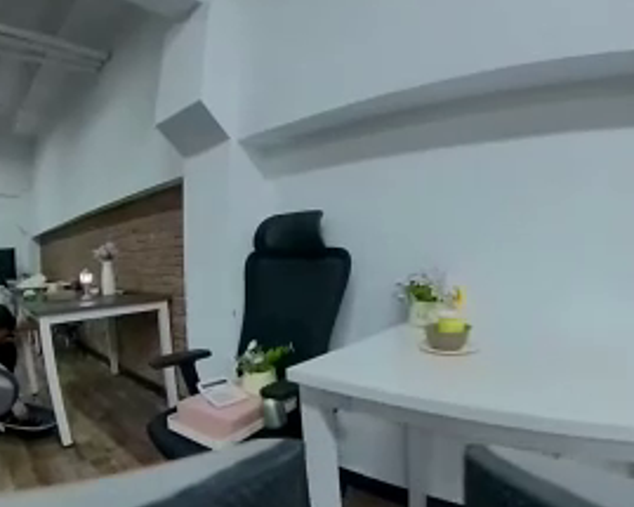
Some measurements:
**The little flower pot near x=418, y=298 vs the white rectangular table near x=571, y=387, which is nearer the lens?**
white rectangular table

**The point at x=437, y=340 vs the point at x=55, y=343, which is nearer the lens?**
point at x=437, y=340

**The point at x=378, y=387 vs the point at x=397, y=161, which is nearer the lens?**
point at x=378, y=387

**The point at x=208, y=354 vs the point at x=128, y=227, which is nearer the lens?**
point at x=208, y=354

**Tell me how far into the scene the point at x=562, y=20 sits, measured from the camera. I need it in cm. Roughly is fine. Leave out the unit.**
70

**Quick check: how far is the white rectangular table near x=571, y=387 from the point at x=562, y=20, in cm? Roughly is fine. Leave out the unit.**
91

